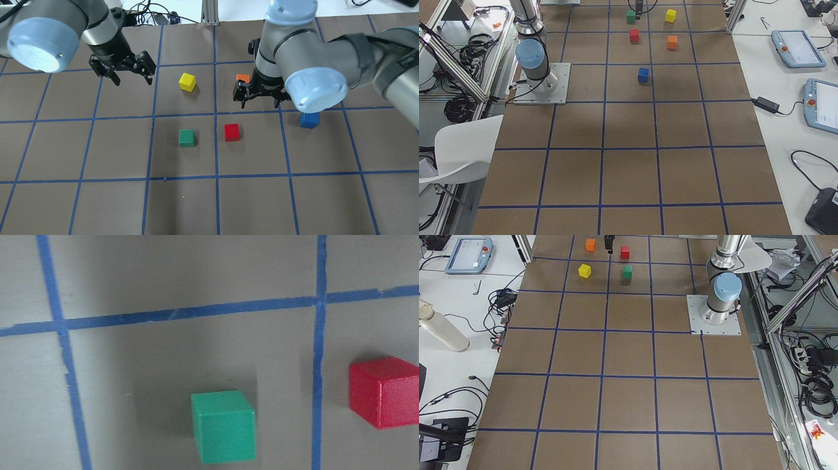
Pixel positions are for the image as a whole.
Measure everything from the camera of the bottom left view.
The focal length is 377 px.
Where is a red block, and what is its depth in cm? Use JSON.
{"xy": [384, 392], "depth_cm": 32.9}
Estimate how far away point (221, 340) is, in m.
0.357
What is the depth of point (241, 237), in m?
0.331
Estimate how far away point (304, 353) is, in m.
0.366
